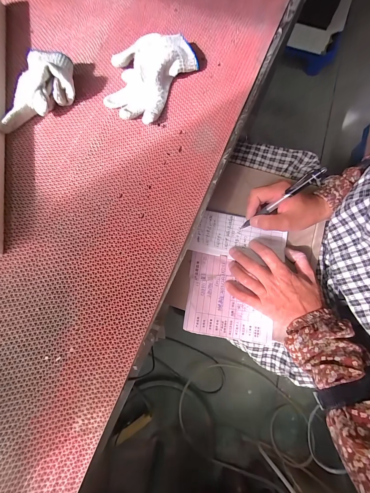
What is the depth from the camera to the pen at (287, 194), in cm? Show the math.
Opposite edges: (242, 228), (324, 167)
Real span across the view ≈ 15.3 cm
Apparent span = √((324 − 242)² + (228 − 167)²) = 102 px
Focal length ≈ 220 px
Depth = focal length × real span / apparent span = 220 × 15.3 / 102 = 33.0 cm
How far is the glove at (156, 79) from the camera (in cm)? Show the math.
Opposite edges: (184, 38), (119, 117)
Real span across the view ≈ 17.3 cm
Apparent span = √((184 − 119)² + (117 − 38)²) = 102 px
Depth = focal length × real span / apparent span = 220 × 17.3 / 102 = 37.3 cm
